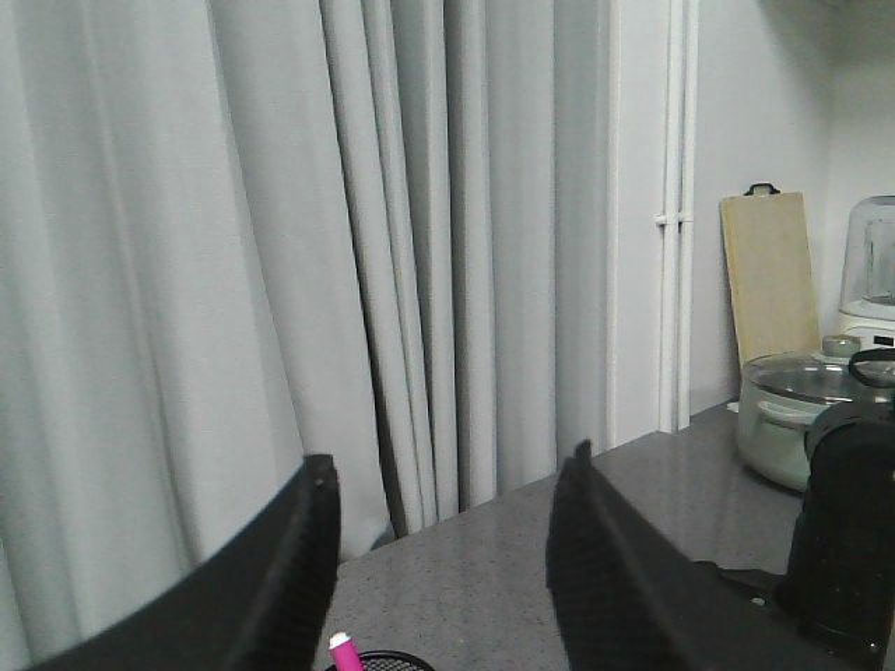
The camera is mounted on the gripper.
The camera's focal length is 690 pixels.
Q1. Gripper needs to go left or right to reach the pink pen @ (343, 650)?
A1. Left, as far as I can tell.

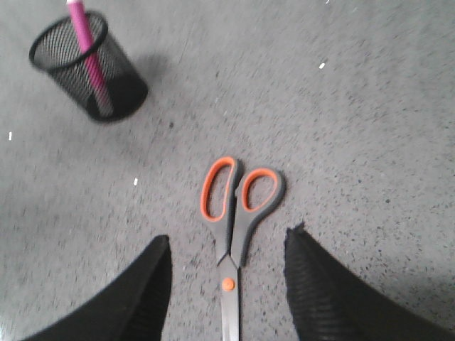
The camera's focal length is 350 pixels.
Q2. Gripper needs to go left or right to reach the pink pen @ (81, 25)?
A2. Left, as far as I can tell.

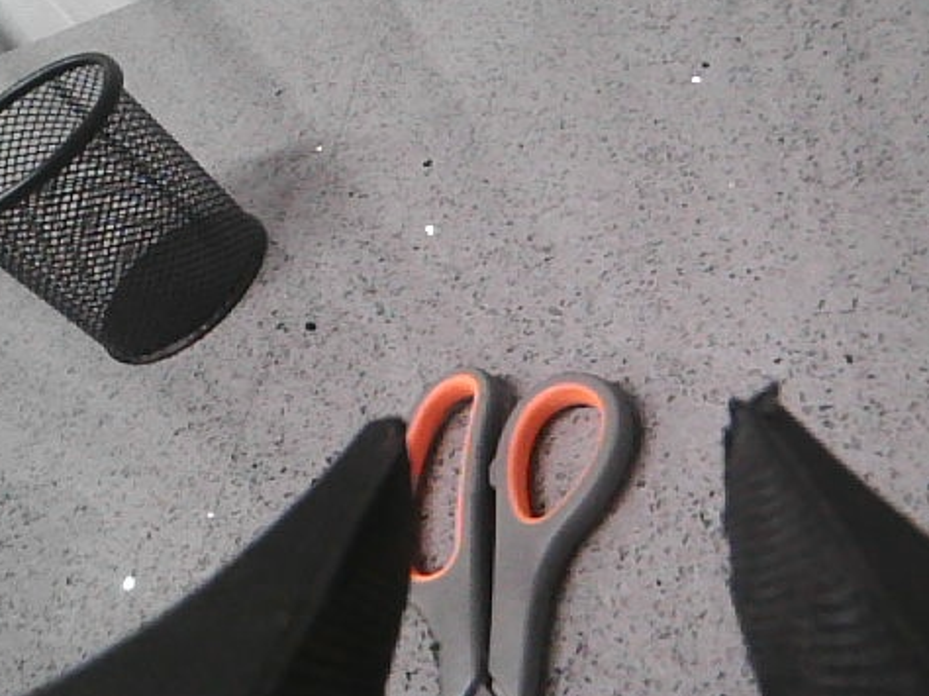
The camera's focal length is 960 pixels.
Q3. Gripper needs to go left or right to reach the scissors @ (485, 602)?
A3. Left, as far as I can tell.

